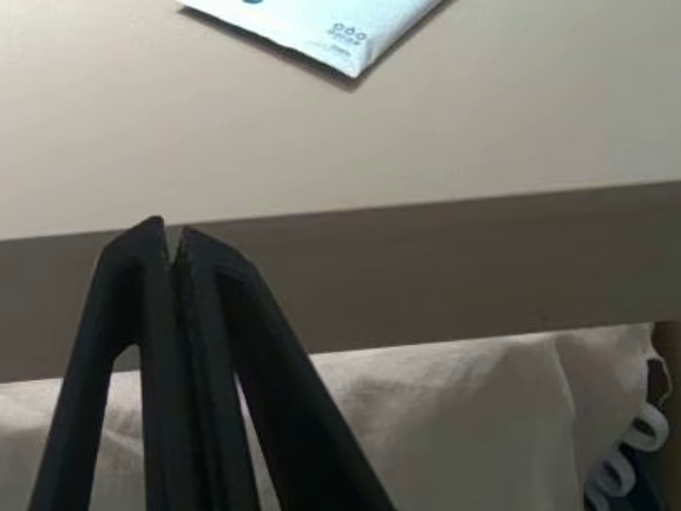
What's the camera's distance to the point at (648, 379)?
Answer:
about 841 mm
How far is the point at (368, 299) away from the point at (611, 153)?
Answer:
about 114 mm
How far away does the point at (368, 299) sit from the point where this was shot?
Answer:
about 487 mm
